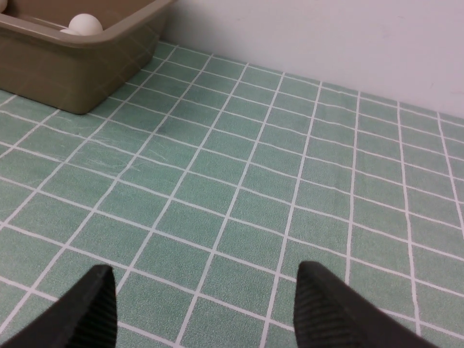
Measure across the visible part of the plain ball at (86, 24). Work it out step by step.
Physical size ≈ 3.6 cm
Endpoints: (69, 24), (100, 24)
Size in pixels = 100 - 69 = 31 px
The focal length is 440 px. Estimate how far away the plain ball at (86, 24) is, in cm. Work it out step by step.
Depth = focal length × physical size / size in pixels = 440 × 3.6 / 31 = 51.1 cm
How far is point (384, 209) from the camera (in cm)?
38.4
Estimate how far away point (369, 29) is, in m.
0.512
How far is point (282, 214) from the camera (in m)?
0.360
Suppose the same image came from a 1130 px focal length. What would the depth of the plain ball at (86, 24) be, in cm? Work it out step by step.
Depth = focal length × physical size / size in pixels = 1130 × 3.6 / 31 = 131.2 cm
